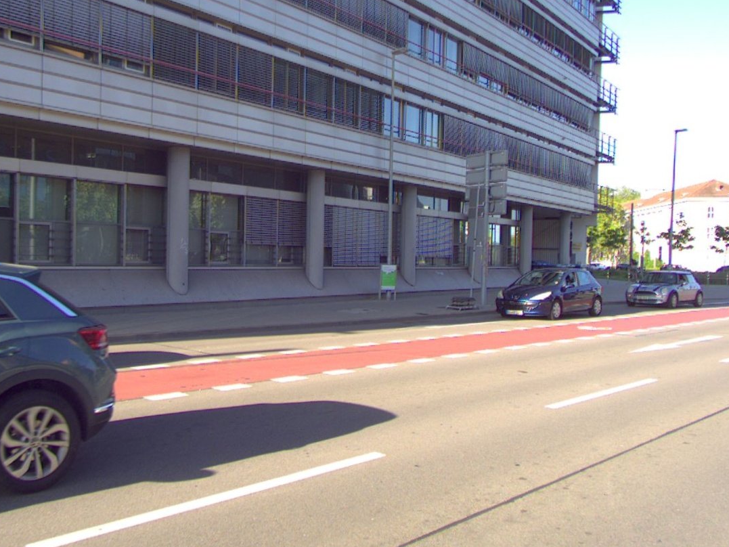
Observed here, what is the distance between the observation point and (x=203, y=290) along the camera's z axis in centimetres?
1850

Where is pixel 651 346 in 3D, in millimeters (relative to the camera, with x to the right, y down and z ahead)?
(5331, 1320, 13824)

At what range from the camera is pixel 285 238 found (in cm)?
2221

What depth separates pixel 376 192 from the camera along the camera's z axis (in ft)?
88.0

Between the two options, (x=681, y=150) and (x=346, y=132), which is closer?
(x=346, y=132)

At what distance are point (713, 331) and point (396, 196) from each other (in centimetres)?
1348

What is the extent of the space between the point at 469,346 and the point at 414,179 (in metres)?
14.5

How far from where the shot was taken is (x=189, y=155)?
1787 centimetres

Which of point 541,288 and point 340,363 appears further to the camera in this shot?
point 541,288

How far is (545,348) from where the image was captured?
43.0 ft

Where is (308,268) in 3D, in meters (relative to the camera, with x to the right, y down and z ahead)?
(-1.92, -0.16, 22.77)

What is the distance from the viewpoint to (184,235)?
1782 cm

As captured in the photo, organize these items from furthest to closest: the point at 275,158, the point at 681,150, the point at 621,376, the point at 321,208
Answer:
the point at 681,150, the point at 321,208, the point at 275,158, the point at 621,376

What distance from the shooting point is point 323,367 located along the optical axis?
9.95 meters

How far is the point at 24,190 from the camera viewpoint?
594 inches

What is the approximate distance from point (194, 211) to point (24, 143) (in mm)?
5614

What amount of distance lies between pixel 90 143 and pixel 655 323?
15.5 meters

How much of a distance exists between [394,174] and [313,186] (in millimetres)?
3761

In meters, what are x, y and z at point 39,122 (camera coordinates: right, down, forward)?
(-7.57, -3.41, 14.71)

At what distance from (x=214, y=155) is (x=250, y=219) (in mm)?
2297

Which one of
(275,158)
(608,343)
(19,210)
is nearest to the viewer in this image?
(608,343)

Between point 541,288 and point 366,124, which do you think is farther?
point 366,124

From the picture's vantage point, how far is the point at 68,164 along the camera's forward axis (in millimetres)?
15563
